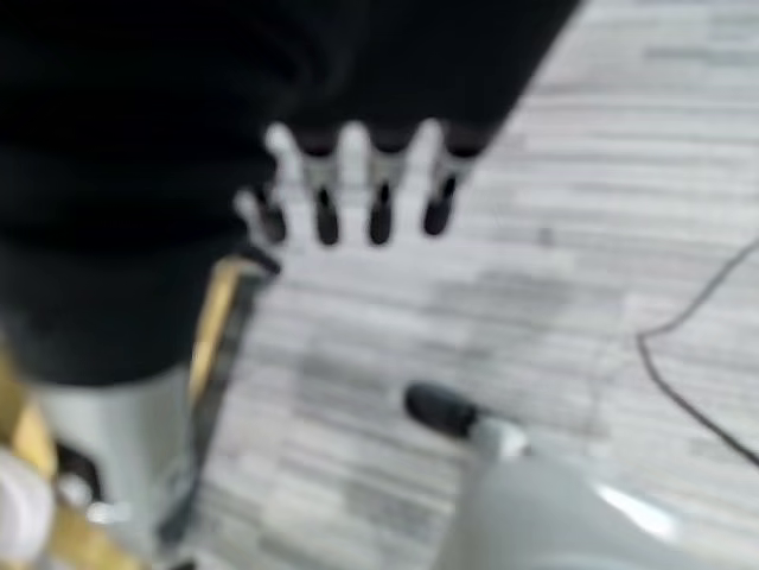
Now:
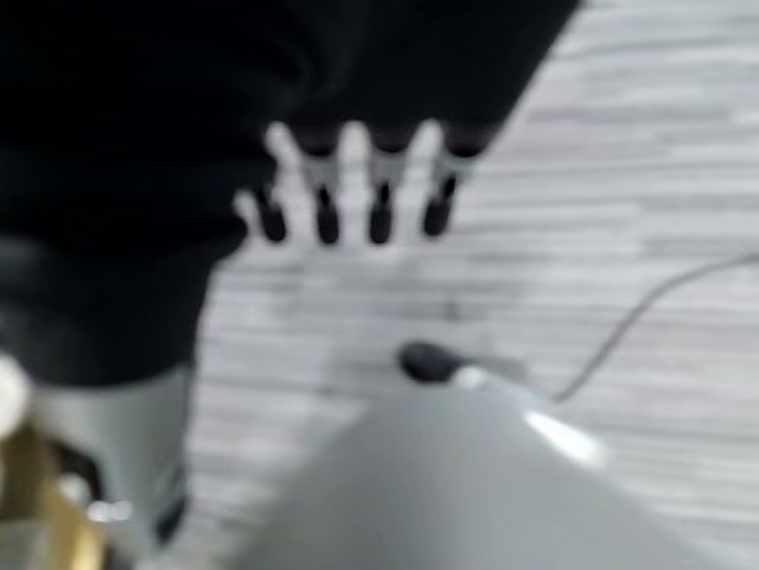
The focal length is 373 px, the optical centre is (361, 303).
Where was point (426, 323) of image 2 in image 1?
[516, 248]
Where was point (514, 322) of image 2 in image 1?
[613, 252]
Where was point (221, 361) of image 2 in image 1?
[295, 269]
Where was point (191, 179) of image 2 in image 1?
on the gripper
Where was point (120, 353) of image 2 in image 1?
on the gripper
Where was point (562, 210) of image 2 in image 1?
[677, 146]
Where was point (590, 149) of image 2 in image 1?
[710, 88]
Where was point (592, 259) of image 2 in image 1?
[705, 196]
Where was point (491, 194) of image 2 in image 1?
[601, 124]
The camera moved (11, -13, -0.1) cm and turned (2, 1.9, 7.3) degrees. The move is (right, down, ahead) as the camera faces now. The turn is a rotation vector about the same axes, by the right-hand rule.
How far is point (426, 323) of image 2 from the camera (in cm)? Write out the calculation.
Same point in image 1: (516, 248)
Lens distortion: small
Without the rotation = (516, 248) rotated by (-2, -1.9, -7.3) degrees = (494, 244)
Shift in y = 244 − 323 = -79 px
Pixels from centre = 244 − 303 = -59 px
Depth = (focal length × move down − pixels from centre × move ahead) / shift = (373 × (-13) − (-59) × (-0.1)) / (-79) = (-4849 − 5.9) / (-79) = -4854.9 / (-79) = 61.5 cm
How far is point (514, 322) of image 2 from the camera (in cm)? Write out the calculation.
Same point in image 1: (613, 252)
Lens distortion: small
Without the rotation = (613, 252) rotated by (-2, -1.9, -7.3) degrees = (587, 236)
Shift in y = 236 − 322 = -86 px
Pixels from centre = 236 − 303 = -67 px
Depth = (focal length × move down − pixels from centre × move ahead) / shift = (373 × (-13) − (-67) × (-0.1)) / (-86) = (-4849 − 6.7) / (-86) = -4855.7 / (-86) = 56.5 cm
